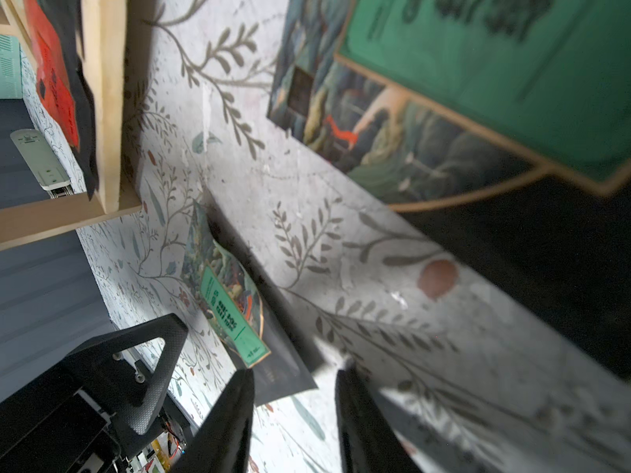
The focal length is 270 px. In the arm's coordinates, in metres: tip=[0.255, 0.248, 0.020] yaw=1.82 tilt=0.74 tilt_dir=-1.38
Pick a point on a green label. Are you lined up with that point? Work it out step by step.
Green label: at (251, 349)
Spot straight below the gripper: (319, 361)
Gap right in the image ≈ -0.036 m
Gap up in the image ≈ -0.016 m (as if seen from straight overhead; perspective puts the point's pixel above the landing spot)
Image right, in the arm's axes = (cos(yaw), sin(yaw)) = (cos(1.82), sin(1.82)) = (-0.247, 0.969)
Image up, in the arm's axes = (-sin(yaw), cos(yaw)) = (-0.969, -0.247)
Move = gap right * image right + gap up * image up = -0.036 * (-0.247, 0.969) + (-0.016) * (-0.969, -0.247) = (0.024, -0.031) m
Target = tip + move = (0.255, 0.248) + (0.024, -0.031) = (0.279, 0.217) m
Distance to move = sqrt(0.024^2 + (-0.031)^2) = 0.039 m
Lined up (within 0.02 m)? 0.039 >= 0.02, so no
